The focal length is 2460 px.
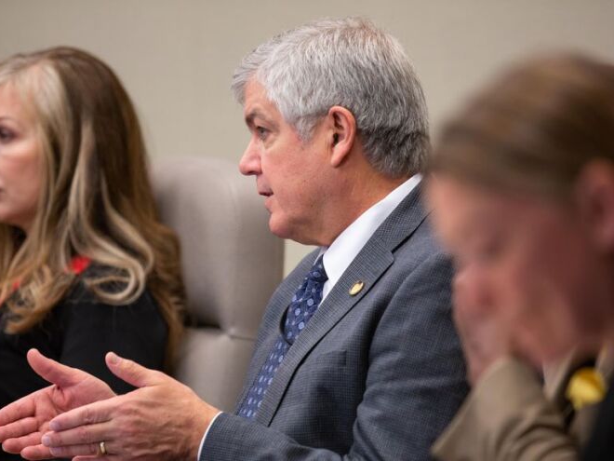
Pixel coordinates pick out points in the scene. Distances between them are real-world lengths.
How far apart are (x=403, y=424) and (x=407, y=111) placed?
0.67 metres

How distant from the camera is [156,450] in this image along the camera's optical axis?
303cm

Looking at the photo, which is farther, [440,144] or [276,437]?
[276,437]

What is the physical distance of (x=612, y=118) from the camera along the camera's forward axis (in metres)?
1.73

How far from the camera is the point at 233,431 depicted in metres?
3.05

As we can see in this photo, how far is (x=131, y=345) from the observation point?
4.42 m

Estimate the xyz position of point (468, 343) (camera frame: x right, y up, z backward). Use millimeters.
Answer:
(143, -100, -2187)

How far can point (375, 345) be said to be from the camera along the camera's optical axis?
3.10 meters

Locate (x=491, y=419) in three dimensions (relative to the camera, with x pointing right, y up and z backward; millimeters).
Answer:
(151, -154, -2008)

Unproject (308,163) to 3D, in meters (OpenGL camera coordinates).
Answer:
(0.00, 0.09, -3.48)

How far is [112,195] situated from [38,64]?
30 centimetres

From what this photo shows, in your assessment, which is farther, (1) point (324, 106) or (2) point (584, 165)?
(1) point (324, 106)

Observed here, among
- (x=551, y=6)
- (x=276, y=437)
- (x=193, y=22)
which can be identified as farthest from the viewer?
(x=193, y=22)

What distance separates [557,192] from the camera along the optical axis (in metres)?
1.66

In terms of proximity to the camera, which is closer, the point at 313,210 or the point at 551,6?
the point at 313,210

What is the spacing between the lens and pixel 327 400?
316 centimetres

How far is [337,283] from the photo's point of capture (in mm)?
3372

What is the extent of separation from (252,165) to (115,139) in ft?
3.92

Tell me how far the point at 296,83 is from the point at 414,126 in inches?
7.1

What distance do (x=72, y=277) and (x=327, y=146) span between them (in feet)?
3.88

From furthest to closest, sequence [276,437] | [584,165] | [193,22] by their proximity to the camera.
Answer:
[193,22]
[276,437]
[584,165]

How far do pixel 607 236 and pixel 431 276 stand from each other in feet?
4.74

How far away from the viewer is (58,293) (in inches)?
177
